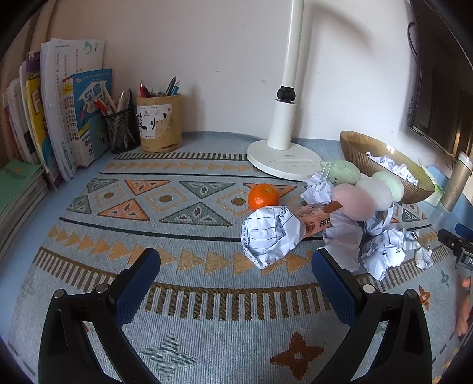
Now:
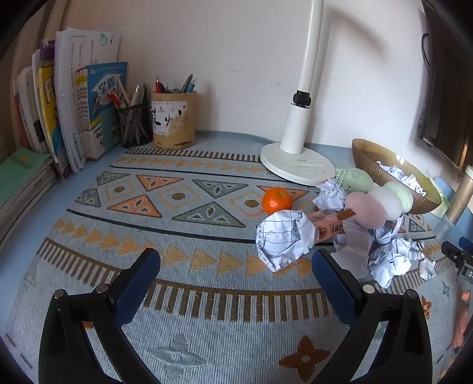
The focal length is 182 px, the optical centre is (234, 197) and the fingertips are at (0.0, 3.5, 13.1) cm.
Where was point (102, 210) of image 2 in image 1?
[92, 216]
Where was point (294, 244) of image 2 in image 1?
[280, 240]
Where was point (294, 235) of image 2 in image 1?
[278, 231]
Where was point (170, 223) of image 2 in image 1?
[158, 226]
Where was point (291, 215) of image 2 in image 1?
[274, 211]
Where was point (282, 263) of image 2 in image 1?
[269, 260]
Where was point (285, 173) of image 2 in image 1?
[272, 169]
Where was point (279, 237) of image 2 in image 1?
[263, 234]
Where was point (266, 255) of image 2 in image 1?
[251, 252]
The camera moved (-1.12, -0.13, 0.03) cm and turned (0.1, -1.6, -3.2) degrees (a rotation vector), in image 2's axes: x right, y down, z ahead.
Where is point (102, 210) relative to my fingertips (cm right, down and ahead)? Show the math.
Match in image 1: (92, 216)
Lens distortion: too large to triangulate
Depth ≈ 19.8 cm
Right of the camera ≈ -17.8 cm
Down from the camera ≈ 1.7 cm
Offset = (right, down, depth) − fingertips = (-17.8, 1.7, 19.8) − (0.0, 3.5, 13.1) = (-17.8, -1.8, 6.7) cm
Between the fingers? no
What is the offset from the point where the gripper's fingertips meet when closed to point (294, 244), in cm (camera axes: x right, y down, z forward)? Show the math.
Match in image 1: (280, 240)
Lens distortion: too large to triangulate
Depth ≈ 15.2 cm
Right of the camera ≈ 5.3 cm
Down from the camera ≈ 4.1 cm
Offset = (right, down, depth) − fingertips = (5.3, 4.1, 15.2) − (0.0, 3.5, 13.1) = (5.3, 0.6, 2.1) cm
Between the fingers? no
